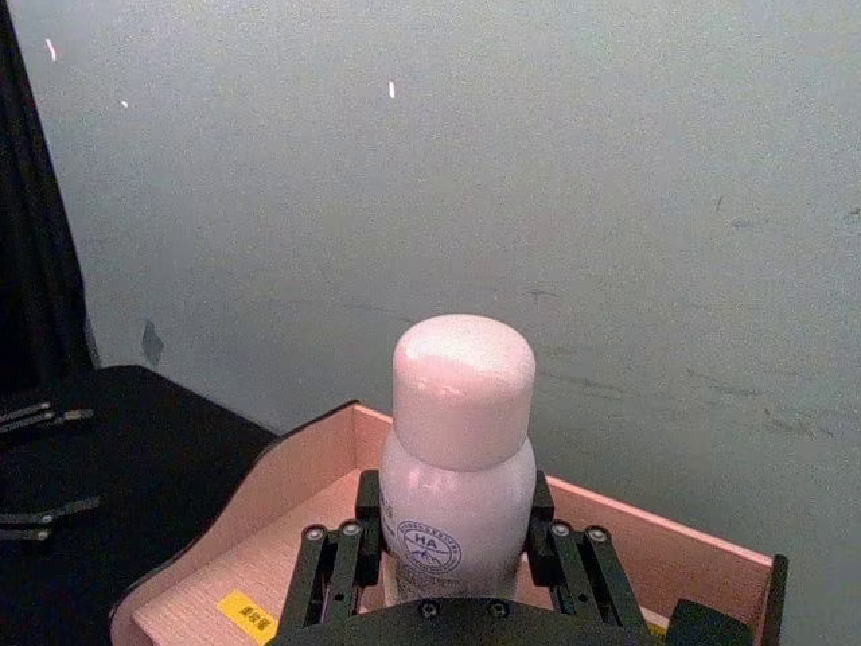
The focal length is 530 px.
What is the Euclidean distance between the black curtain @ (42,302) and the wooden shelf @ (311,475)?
around 0.733 metres
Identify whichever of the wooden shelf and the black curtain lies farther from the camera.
the black curtain
